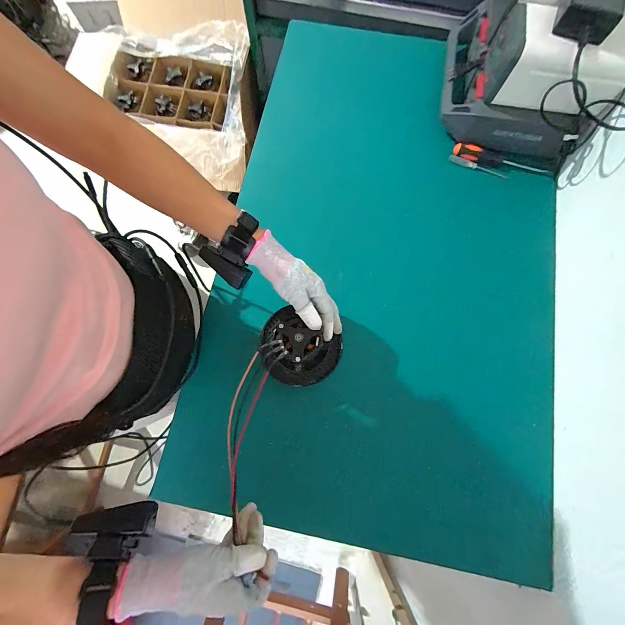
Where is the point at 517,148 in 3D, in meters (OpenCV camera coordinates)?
(0.383, -0.306, 0.549)

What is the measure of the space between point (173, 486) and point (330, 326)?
0.348 metres

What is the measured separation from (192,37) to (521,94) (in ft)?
3.796

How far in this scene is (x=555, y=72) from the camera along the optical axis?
0.449m

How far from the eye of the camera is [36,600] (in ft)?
0.810

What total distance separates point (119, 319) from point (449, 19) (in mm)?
918

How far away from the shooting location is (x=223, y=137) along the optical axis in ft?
3.295

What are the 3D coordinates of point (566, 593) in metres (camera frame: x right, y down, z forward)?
(0.343, 0.380, 0.396)

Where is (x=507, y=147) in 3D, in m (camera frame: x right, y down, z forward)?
(0.366, -0.311, 0.553)

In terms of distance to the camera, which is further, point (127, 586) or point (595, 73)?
point (595, 73)

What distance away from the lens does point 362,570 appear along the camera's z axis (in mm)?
1037

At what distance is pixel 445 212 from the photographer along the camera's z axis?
64.8cm

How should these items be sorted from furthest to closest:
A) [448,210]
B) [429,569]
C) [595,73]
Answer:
[429,569]
[448,210]
[595,73]

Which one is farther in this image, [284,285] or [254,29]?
[254,29]

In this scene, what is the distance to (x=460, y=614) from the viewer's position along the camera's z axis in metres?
0.760

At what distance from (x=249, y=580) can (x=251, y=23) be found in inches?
44.28

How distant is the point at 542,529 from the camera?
0.457m

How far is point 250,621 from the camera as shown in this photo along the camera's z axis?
128.7 cm

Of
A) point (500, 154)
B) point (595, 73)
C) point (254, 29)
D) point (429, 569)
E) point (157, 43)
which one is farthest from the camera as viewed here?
point (157, 43)

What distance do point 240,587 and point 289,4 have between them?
1.101m

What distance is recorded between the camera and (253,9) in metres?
0.736

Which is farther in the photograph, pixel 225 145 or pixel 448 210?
pixel 225 145

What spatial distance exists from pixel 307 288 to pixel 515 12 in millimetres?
583
